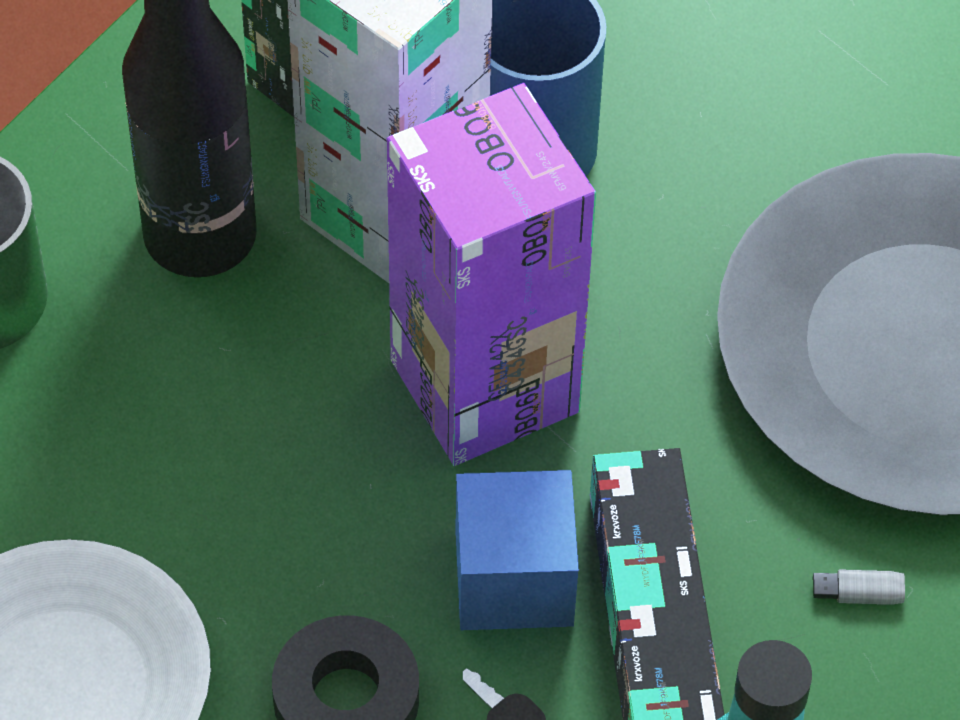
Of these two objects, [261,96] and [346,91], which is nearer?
[346,91]

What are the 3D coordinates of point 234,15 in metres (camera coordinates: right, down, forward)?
(-0.136, -0.190, 1.764)

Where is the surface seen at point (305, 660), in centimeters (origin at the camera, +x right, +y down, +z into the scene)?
(-8.3, 14.3, 152.3)

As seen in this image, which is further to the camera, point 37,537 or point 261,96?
point 261,96

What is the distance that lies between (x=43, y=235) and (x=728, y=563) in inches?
15.88

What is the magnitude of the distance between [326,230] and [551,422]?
0.164m

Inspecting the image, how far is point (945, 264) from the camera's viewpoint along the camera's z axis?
5.489ft

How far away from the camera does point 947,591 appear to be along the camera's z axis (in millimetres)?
1570

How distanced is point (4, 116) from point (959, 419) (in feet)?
3.760

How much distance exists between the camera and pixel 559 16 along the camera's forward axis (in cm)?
167.2

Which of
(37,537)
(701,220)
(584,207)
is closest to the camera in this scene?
(584,207)

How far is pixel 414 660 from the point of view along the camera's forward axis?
4.999ft

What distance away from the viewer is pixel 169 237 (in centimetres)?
164.2

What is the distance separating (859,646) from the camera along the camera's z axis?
1.553 metres

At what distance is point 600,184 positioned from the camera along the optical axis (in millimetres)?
1704

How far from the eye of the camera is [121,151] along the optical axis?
1.711 metres

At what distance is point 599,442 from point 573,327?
86 mm

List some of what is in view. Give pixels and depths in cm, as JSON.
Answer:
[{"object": "USB stick", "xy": [860, 586], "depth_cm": 155.9}, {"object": "box", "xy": [488, 271], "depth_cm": 147.5}]
